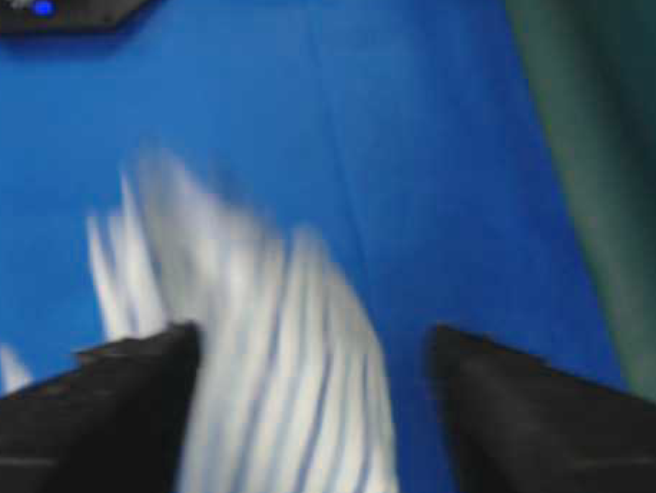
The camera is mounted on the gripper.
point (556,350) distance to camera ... 54.8 centimetres.
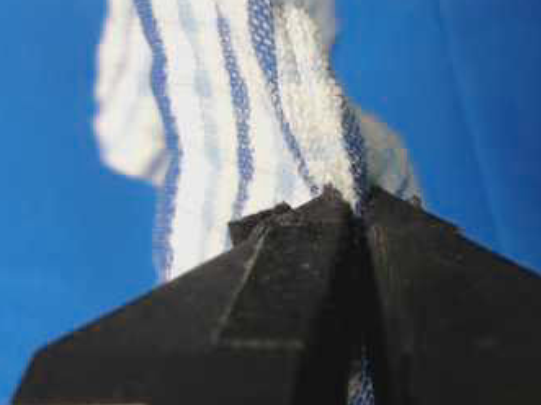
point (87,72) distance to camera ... 51.1 centimetres.
